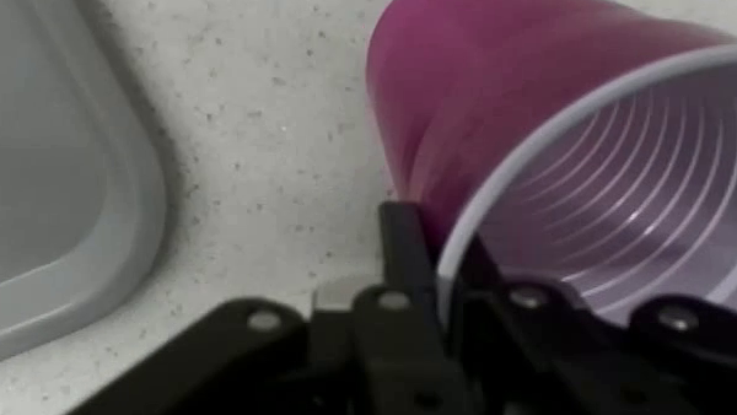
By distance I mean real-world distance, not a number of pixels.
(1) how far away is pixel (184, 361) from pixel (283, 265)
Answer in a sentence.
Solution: Measured point to point, pixel (283, 265) and pixel (184, 361) are 21 centimeters apart.
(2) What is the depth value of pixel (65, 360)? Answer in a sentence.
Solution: In camera coordinates, pixel (65, 360) has a depth of 33 centimeters.
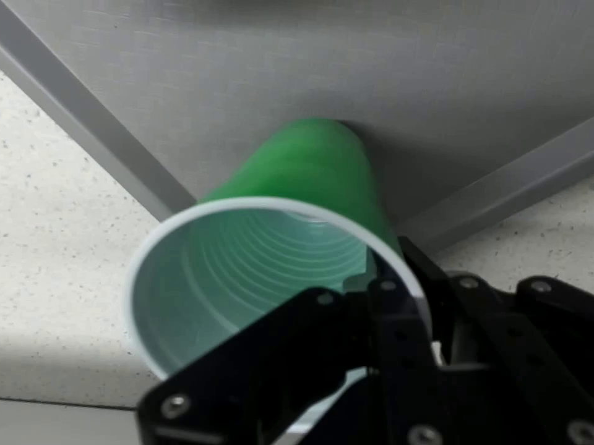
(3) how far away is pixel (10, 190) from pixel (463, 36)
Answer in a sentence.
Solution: Measured point to point, pixel (463, 36) and pixel (10, 190) are 28 centimeters apart.
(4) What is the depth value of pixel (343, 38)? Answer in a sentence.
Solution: In camera coordinates, pixel (343, 38) has a depth of 22 centimeters.
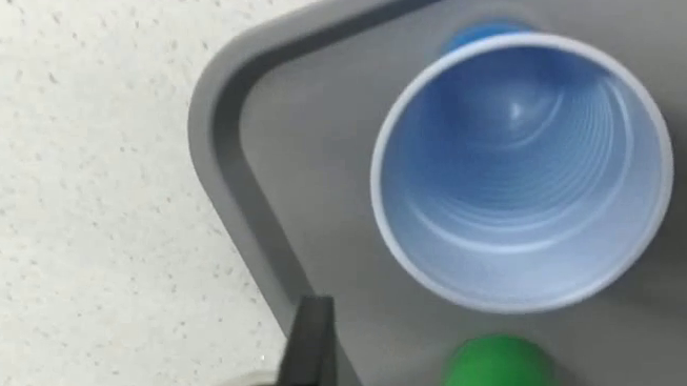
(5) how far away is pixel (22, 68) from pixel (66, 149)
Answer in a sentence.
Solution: Measured point to point, pixel (66, 149) and pixel (22, 68) are 4 centimeters apart.
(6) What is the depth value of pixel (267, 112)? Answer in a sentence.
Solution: In camera coordinates, pixel (267, 112) has a depth of 36 centimeters.
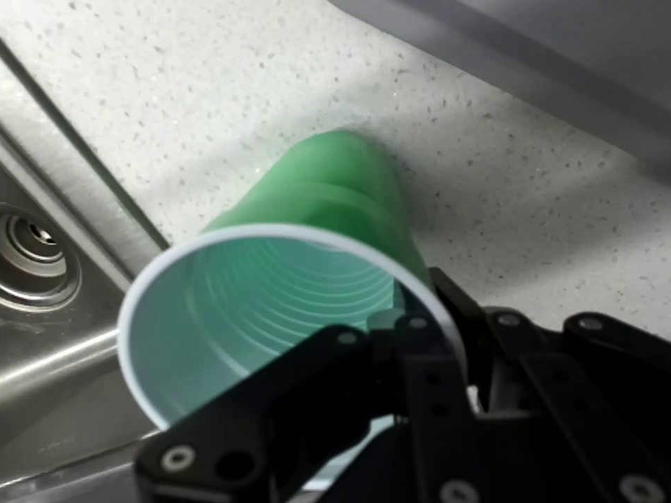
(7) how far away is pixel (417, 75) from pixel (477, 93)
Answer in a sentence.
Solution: Measured point to point, pixel (477, 93) and pixel (417, 75) are 3 centimeters apart.
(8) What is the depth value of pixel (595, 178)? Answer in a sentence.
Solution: In camera coordinates, pixel (595, 178) has a depth of 24 centimeters.
